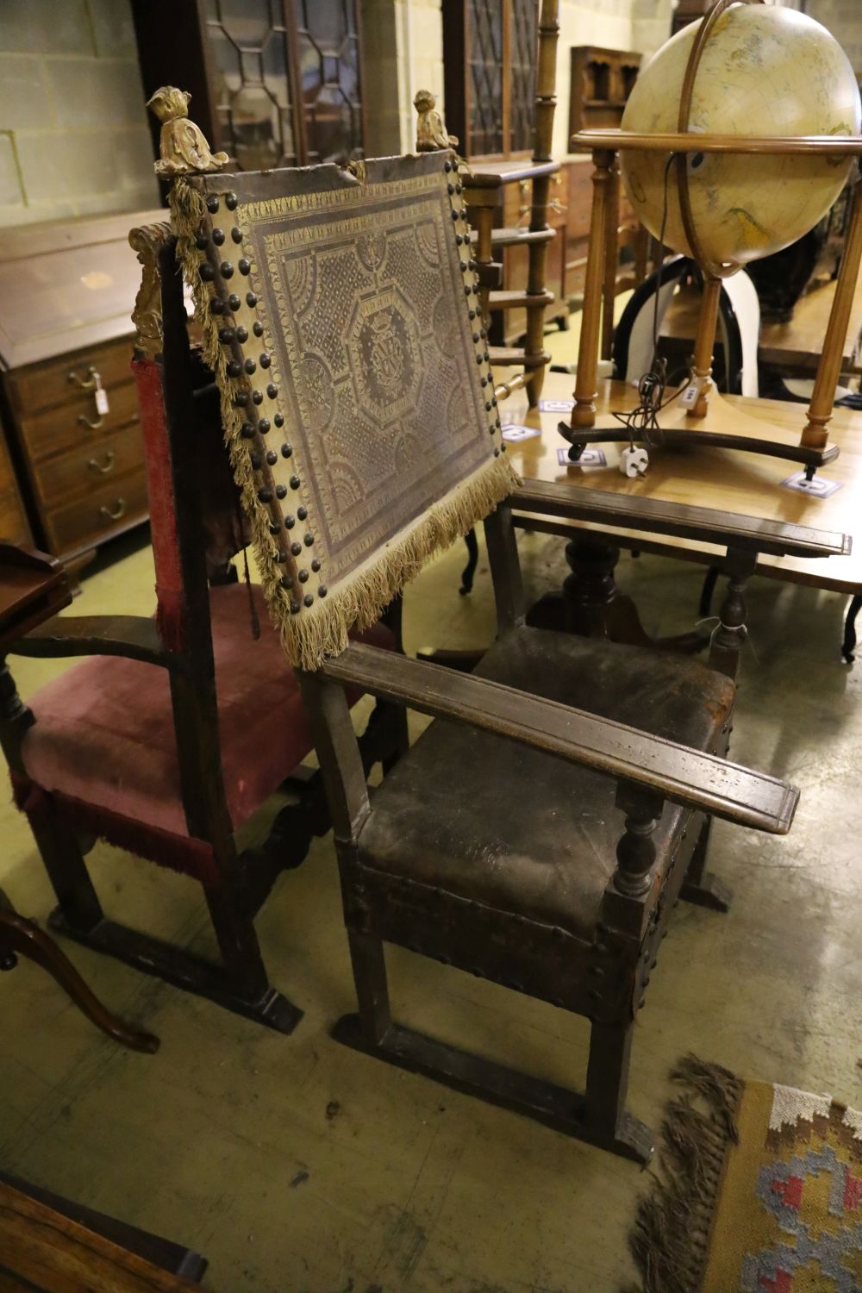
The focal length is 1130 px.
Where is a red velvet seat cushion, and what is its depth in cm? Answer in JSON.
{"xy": [137, 723], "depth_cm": 150.8}
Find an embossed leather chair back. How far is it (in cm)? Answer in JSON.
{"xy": [346, 377], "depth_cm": 130.9}
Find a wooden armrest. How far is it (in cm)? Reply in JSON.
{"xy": [574, 737], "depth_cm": 115.4}
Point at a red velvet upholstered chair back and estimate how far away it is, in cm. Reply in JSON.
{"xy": [160, 465], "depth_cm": 122.2}
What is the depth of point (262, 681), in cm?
156.8
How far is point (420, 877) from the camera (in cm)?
132.3
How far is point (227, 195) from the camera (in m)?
1.11
